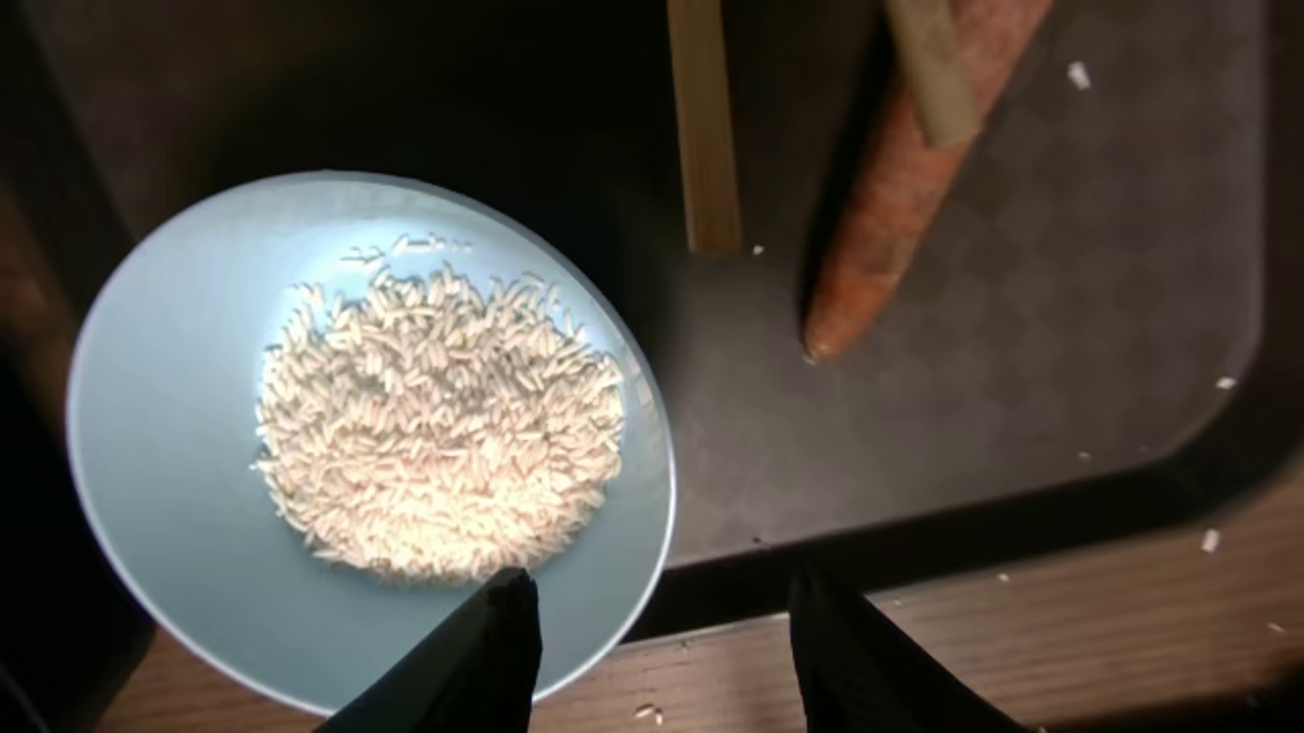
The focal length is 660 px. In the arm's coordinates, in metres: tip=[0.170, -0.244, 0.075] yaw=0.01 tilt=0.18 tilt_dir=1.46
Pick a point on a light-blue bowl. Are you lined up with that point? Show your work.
Light-blue bowl: pixel (292, 622)
Going straight down, the gripper lands at: (648, 483)
Offset right in the picture ≈ -0.083 m
Offset up in the picture ≈ -0.043 m
Picture right, in the arm's axes = (cos(yaw), sin(yaw)) = (cos(0.01), sin(0.01)) = (1.000, 0.010)
Picture up, in the arm's axes = (-sin(yaw), cos(yaw)) = (-0.010, 1.000)
Move = offset right × picture right + offset up × picture up = -0.083 × (1.000, 0.010) + (-0.043) × (-0.010, 1.000) = (-0.083, -0.044) m
New position = tip + move = (0.170, -0.244) + (-0.083, -0.044) = (0.087, -0.288) m
Length of the move = √((-0.083)² + (-0.044)²) = 0.094 m
Lined up (within 0.02 m)? 0.094 ≥ 0.02, so no
